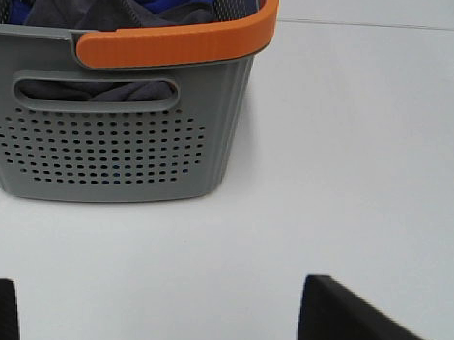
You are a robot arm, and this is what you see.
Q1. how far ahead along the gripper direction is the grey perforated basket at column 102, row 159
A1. 28.9 centimeters

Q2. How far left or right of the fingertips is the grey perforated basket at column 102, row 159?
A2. left: 4.3 centimeters

